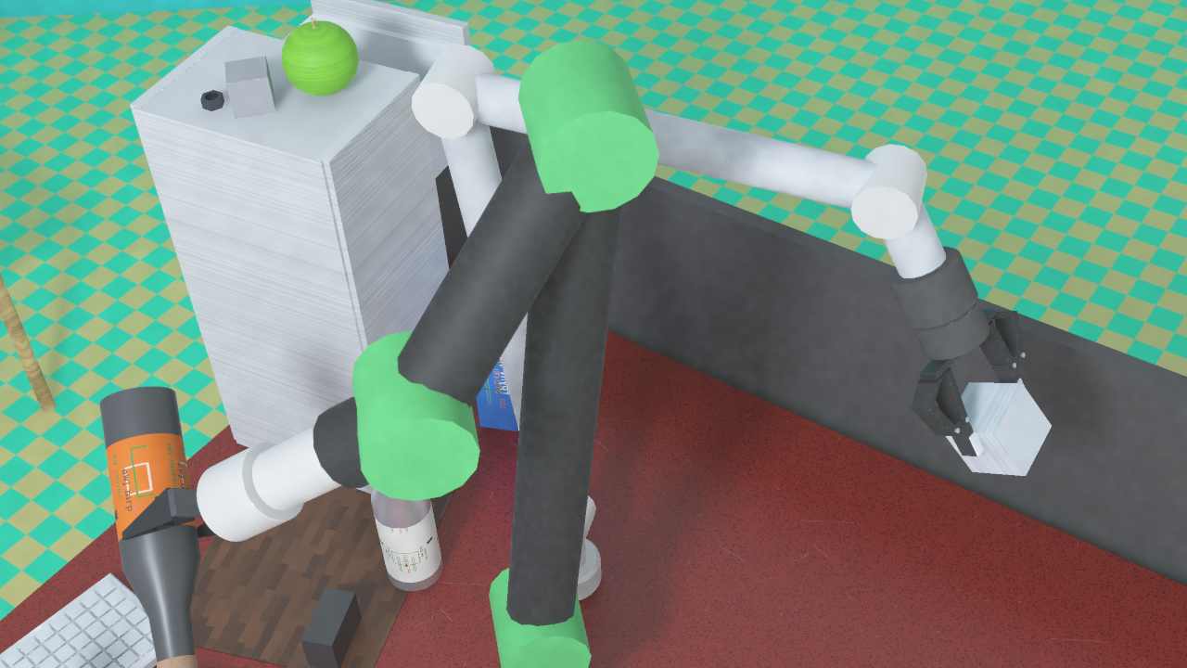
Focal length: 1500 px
Query: For this image, determine the depth of the bottle near x=408, y=541. A rough figure will do.
Result: Roughly 1.5m.
Query: The point at x=241, y=558 is how far from the camera? A rough figure will do.
Result: Roughly 1.6m.
Query: Range to the nut near x=212, y=100? A rough figure will do.
Result: Roughly 1.4m.
Query: Which is at less depth: the point at x=491, y=446 or the cube near x=1003, y=428?
Result: The cube near x=1003, y=428.
Query: Quick one: depth of the point at x=383, y=372? A rough figure will do.
Result: Roughly 1.0m.
